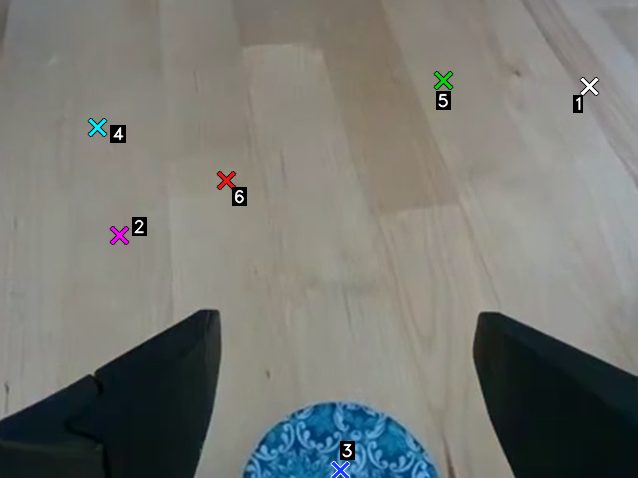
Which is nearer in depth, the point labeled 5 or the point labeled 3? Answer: the point labeled 3
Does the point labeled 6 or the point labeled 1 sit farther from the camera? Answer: the point labeled 1
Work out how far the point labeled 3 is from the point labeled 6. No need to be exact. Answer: ~156 mm
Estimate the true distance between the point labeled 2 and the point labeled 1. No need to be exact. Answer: ~281 mm
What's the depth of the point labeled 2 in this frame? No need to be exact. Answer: ~249 mm
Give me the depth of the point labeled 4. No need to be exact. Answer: ~283 mm
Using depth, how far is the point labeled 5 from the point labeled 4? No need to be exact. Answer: ~199 mm
